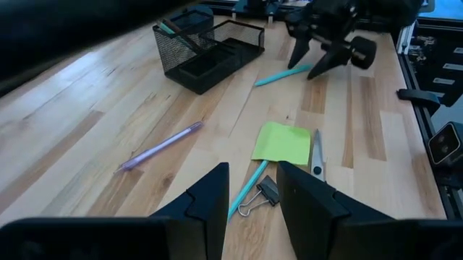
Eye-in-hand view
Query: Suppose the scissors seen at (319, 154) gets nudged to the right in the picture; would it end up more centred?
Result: no
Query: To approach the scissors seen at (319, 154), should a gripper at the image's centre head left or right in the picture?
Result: right
